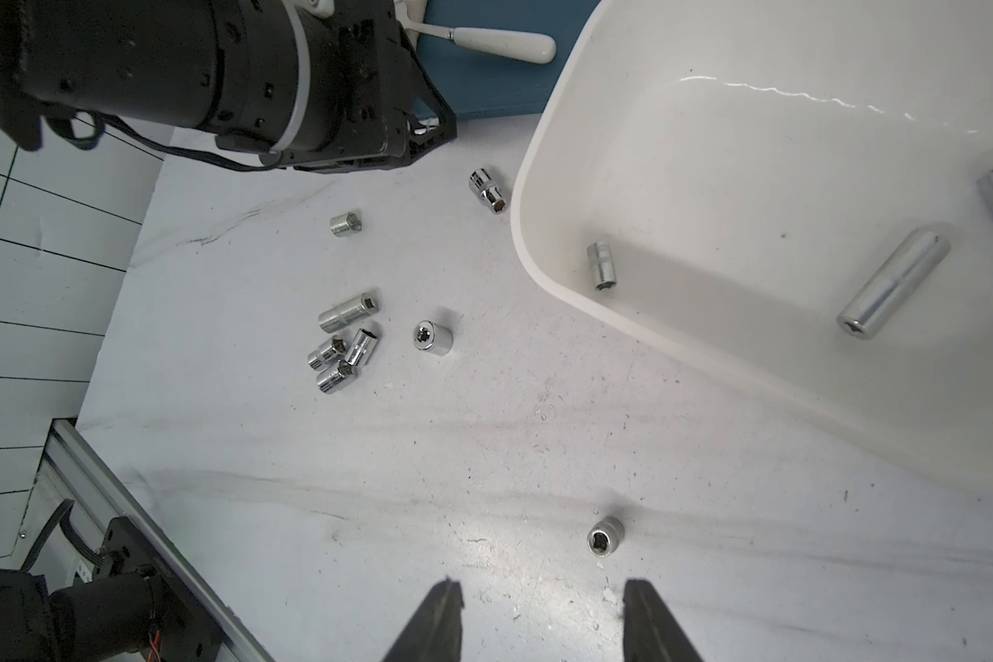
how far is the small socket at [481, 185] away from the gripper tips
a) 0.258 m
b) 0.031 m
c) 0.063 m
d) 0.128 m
a

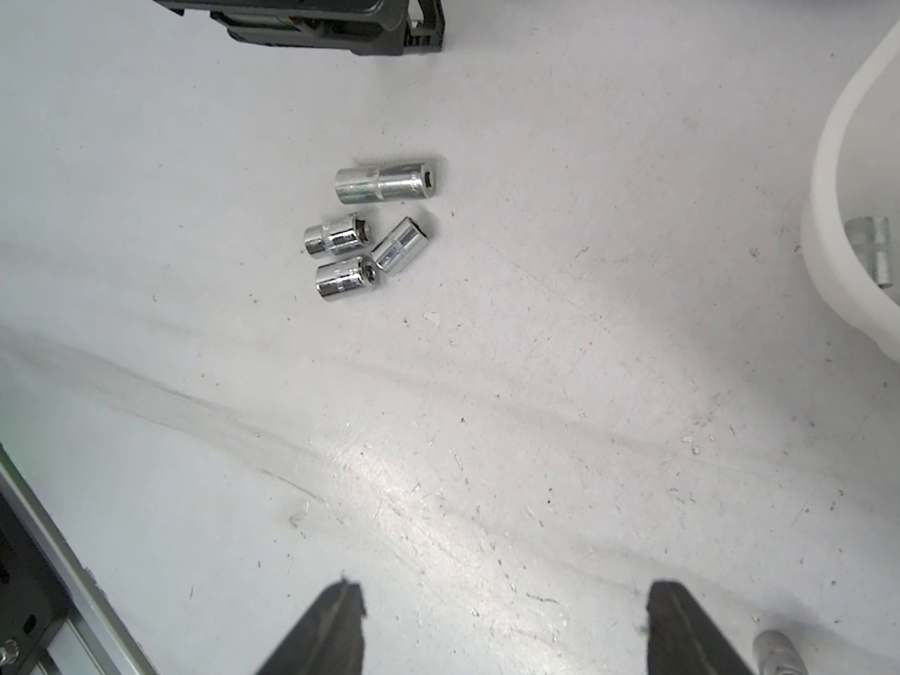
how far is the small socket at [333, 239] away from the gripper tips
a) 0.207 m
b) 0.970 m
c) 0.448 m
a

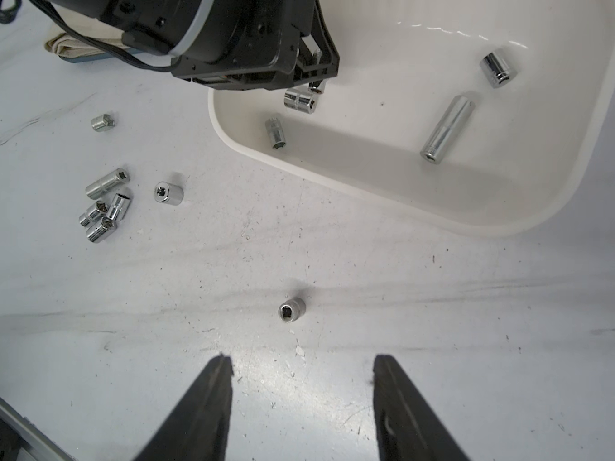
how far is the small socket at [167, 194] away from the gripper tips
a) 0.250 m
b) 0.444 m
a

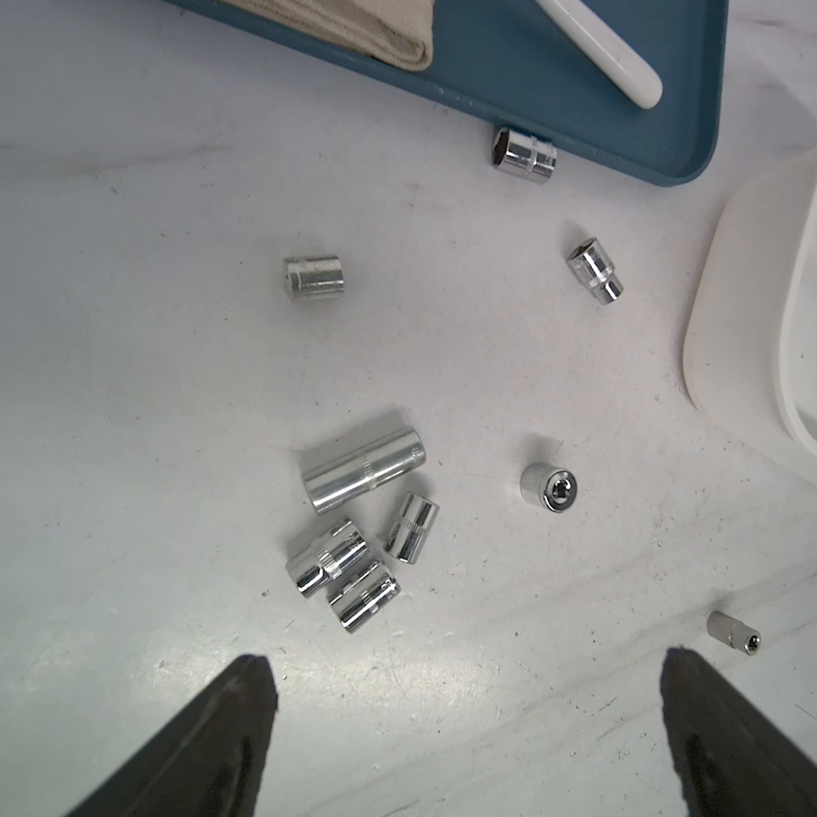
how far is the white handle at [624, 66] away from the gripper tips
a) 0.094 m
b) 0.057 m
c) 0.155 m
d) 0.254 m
d

